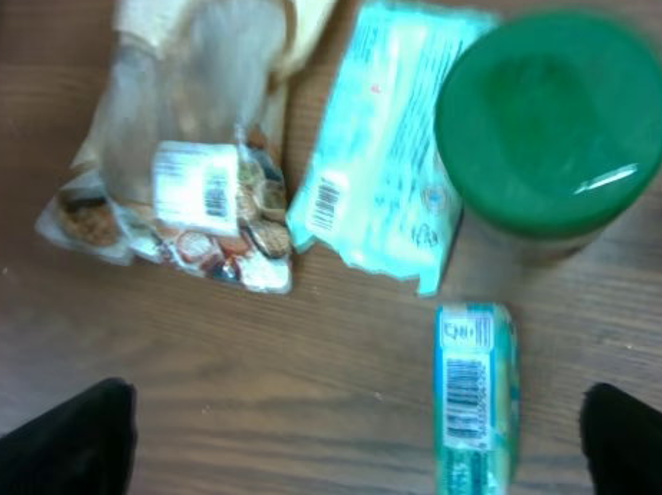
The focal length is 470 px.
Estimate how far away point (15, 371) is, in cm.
29.5
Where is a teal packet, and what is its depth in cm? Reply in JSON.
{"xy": [376, 206], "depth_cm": 20.6}
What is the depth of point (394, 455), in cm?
21.5
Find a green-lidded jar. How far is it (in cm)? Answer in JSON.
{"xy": [556, 113], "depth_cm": 13.0}
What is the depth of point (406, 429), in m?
0.215
